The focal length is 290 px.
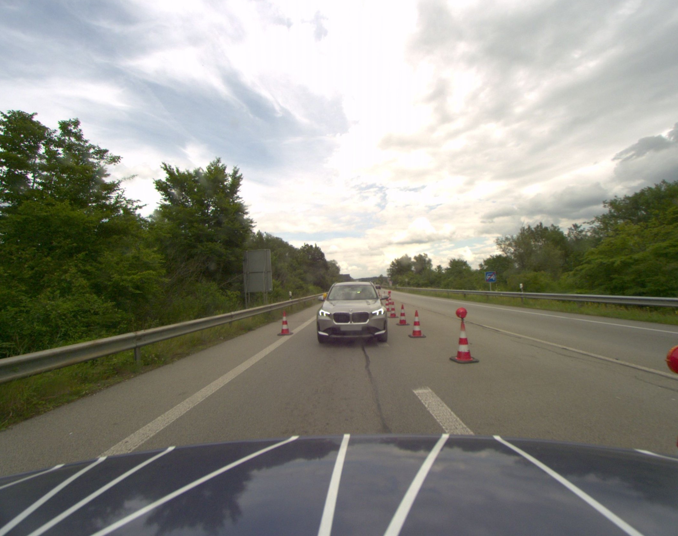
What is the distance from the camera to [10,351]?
5.53 metres

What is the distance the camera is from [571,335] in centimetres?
821

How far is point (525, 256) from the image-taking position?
4440 centimetres

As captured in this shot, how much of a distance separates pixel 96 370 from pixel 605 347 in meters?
10.7

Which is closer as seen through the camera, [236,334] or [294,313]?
[236,334]

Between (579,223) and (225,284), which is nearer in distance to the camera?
(225,284)

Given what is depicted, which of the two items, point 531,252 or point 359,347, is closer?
point 359,347

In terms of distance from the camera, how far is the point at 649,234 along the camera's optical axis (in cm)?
1528

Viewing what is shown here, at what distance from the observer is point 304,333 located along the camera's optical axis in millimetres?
10192

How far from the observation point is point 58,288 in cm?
718

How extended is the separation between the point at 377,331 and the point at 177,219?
1355 cm

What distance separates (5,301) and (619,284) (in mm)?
23026

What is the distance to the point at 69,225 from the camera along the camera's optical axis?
305 inches

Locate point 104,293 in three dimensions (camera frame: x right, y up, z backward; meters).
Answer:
(-6.30, -0.72, -8.05)

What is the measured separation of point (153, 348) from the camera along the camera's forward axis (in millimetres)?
6064

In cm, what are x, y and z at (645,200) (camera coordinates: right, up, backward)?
(5892, 1275, -5537)

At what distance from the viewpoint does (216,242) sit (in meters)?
16.4

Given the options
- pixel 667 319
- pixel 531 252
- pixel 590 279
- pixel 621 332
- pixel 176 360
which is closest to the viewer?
pixel 176 360

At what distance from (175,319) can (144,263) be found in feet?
10.3

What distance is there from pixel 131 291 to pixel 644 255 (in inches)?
847

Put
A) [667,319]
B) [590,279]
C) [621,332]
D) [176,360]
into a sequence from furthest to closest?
1. [590,279]
2. [667,319]
3. [621,332]
4. [176,360]

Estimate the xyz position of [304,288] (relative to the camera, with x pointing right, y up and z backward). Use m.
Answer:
(-3.56, -2.26, -30.35)

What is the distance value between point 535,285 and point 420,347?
20.1 meters
